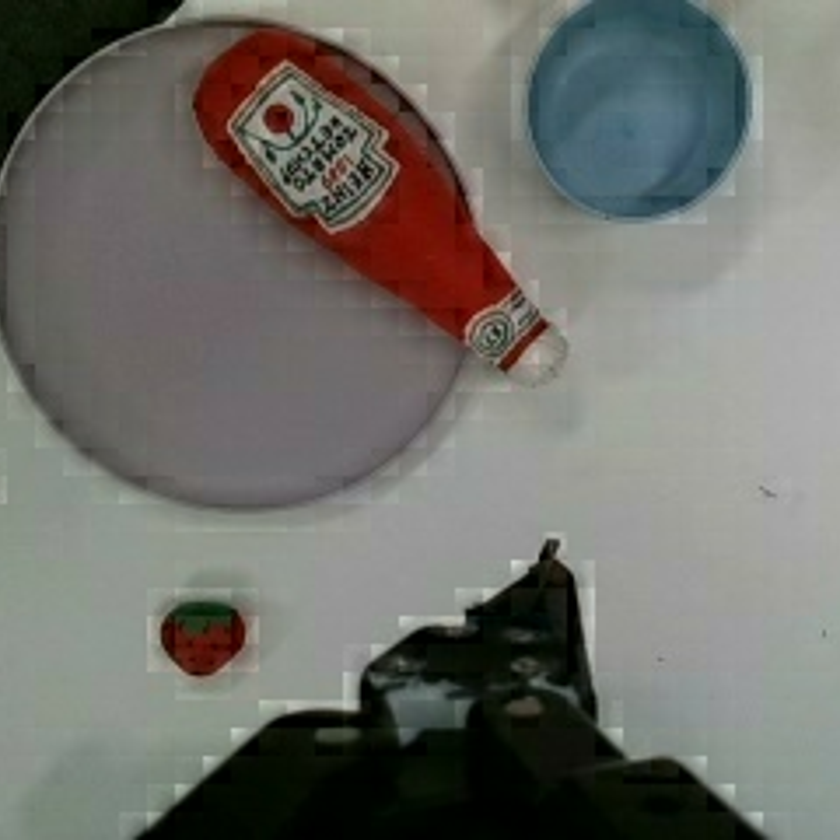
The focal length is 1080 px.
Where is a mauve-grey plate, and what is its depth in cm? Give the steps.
Location: (159, 351)
Edges: (60, 89), (327, 496)
Size in pixels = sqrt((327 - 60)^2 + (496 - 89)^2) = 487 px
Real size: about 22.9 cm
Distance from the camera = focal length * real size / size in pixels = 1080 * 22.9 / 487 = 50.8 cm
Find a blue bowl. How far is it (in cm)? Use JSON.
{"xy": [642, 106], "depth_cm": 53.4}
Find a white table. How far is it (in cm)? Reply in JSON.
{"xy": [806, 383], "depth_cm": 55.0}
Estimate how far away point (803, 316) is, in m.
0.55
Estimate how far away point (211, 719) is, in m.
0.55
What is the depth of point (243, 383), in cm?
54.4
